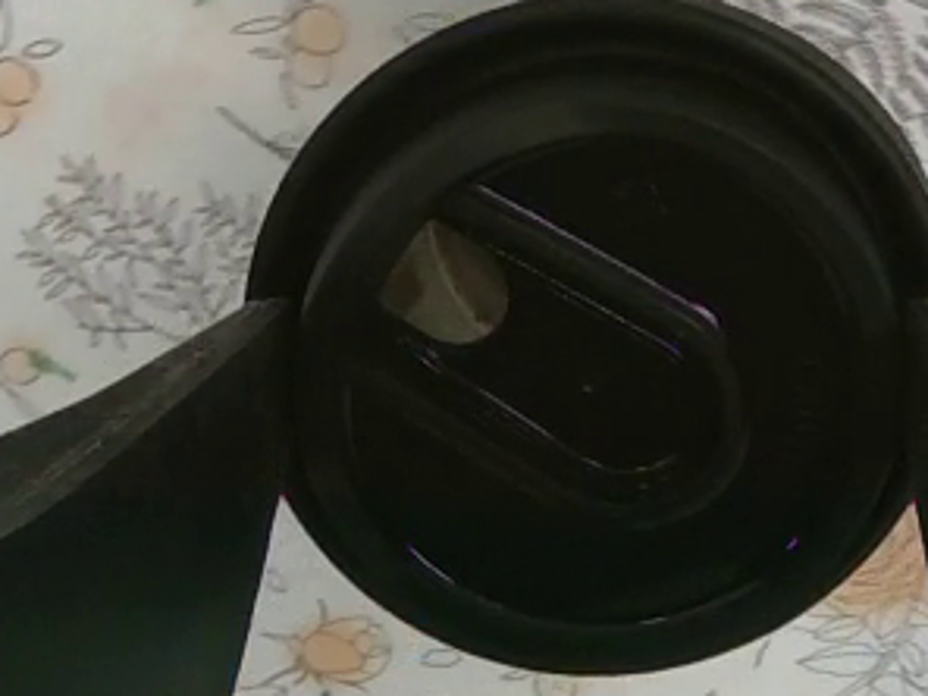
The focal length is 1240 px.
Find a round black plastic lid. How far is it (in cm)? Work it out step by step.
Pixel: (600, 252)
Endpoints: (552, 2), (669, 666)
Size in the image = sqrt((669 - 552)^2 + (666 - 2)^2) = 674 px
Physical size: about 8.6 cm
Depth = focal length * physical size / size in the image = 1240 * 8.6 / 674 = 15.8 cm
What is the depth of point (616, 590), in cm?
15.9
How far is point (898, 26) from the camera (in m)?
0.242
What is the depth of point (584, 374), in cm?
15.3
